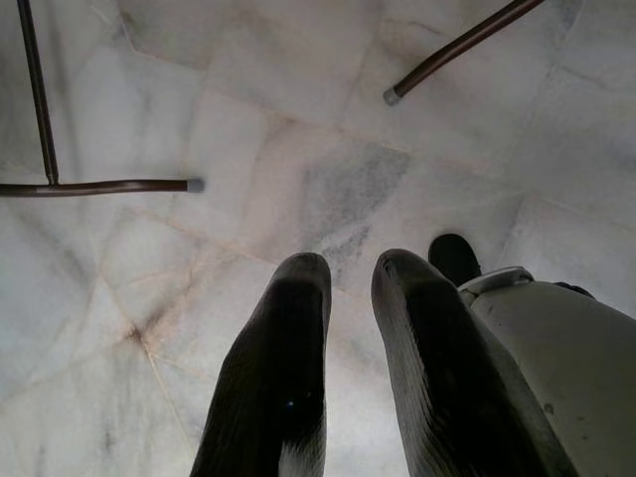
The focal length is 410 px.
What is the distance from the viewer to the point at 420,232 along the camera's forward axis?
0.656m

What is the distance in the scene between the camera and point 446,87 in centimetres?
65.7

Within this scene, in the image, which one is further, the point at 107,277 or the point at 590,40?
the point at 107,277

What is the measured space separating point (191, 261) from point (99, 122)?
14.47 inches

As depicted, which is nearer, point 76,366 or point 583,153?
point 583,153

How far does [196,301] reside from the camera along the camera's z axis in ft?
2.459

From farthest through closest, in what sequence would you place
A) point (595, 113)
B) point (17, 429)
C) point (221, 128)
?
1. point (17, 429)
2. point (221, 128)
3. point (595, 113)

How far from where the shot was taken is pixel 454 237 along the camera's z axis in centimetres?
64.2

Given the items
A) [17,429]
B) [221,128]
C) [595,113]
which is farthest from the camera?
[17,429]

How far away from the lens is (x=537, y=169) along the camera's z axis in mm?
625

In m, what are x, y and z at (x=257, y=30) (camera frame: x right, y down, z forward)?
(-0.117, -0.386, 0.749)

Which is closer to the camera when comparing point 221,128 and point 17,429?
point 221,128

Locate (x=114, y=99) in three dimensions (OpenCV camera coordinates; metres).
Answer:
(-0.427, -0.286, 0.834)

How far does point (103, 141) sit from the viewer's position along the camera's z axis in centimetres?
83.2

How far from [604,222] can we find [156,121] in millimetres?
802

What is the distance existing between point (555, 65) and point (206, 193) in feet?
2.038

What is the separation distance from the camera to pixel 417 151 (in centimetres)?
66.3

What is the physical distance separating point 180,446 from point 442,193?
2.150 ft

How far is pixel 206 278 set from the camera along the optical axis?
746 millimetres

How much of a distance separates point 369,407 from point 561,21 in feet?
2.249

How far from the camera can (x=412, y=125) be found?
66.6 cm

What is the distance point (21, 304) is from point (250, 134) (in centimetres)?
62.2

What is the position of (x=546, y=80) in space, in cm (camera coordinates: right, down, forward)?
(35.1, -24.6, 62.9)
